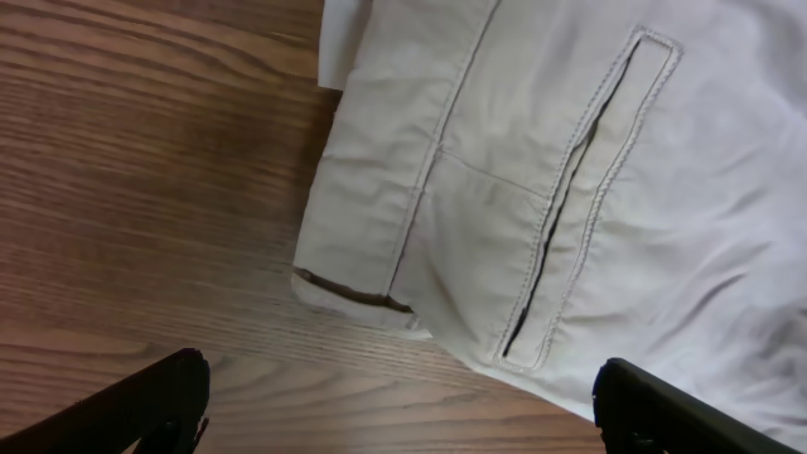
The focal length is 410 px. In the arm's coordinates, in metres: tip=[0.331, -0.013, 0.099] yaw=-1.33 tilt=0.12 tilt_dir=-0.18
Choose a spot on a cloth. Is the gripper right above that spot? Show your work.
Cloth: at (556, 220)
Spot straight below the gripper: (394, 261)
Offset right in the image ≈ 0.065 m
Offset up in the image ≈ 0.013 m
Image right, in the arm's axes = (cos(yaw), sin(yaw)) = (cos(-1.33), sin(-1.33)) = (0.238, -0.971)
Image up, in the arm's axes = (-sin(yaw), cos(yaw)) = (0.971, 0.238)
Move = offset right * image right + offset up * image up = 0.065 * (0.238, -0.971) + 0.013 * (0.971, 0.238) = (0.028, -0.060) m
Target = tip + move = (0.331, -0.013) + (0.028, -0.060) = (0.359, -0.073) m
Distance to move = sqrt(0.028^2 + (-0.060)^2) = 0.066 m
Lined up (within 0.02 m)? 0.066 >= 0.02, so no
